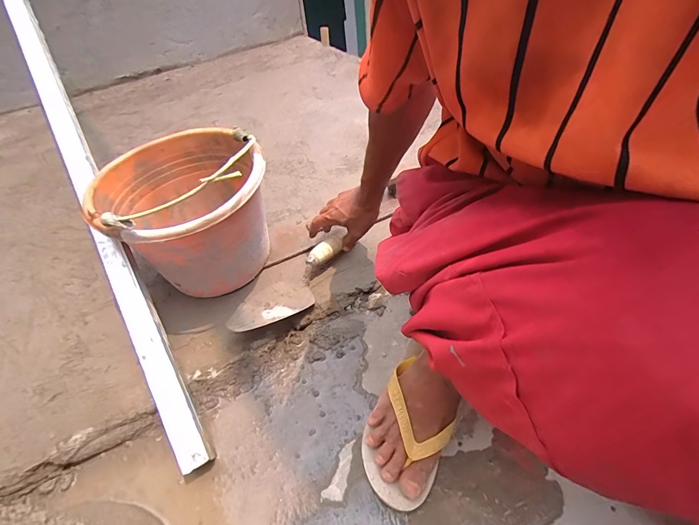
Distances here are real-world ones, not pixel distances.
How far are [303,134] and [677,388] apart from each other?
1038mm

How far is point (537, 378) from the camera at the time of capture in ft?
0.496

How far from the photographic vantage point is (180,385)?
1.631ft

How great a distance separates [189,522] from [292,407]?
17.4 centimetres

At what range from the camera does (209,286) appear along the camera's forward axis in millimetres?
600

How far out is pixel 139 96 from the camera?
1.265 metres

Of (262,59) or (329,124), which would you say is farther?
(262,59)

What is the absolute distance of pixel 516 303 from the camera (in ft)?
0.523

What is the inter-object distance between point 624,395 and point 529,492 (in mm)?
402

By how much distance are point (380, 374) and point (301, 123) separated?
31.85 inches

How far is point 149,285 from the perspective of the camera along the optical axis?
21.54 inches

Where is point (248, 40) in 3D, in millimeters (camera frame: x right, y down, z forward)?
(-430, -947, 1565)

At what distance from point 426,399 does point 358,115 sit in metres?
0.890

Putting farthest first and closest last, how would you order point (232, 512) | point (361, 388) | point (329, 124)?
point (329, 124)
point (361, 388)
point (232, 512)

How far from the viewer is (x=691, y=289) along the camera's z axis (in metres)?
0.119

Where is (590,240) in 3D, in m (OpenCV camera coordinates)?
(0.094, -0.008, 0.143)

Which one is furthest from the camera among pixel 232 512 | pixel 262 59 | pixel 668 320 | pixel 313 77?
pixel 262 59

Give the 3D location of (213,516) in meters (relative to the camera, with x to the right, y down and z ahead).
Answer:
(-0.164, 0.307, 0.443)

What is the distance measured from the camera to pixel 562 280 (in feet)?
0.469

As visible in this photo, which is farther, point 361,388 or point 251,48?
point 251,48

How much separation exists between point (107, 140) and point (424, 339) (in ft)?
4.733

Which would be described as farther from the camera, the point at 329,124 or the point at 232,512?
the point at 329,124

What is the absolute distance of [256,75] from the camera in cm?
139.7
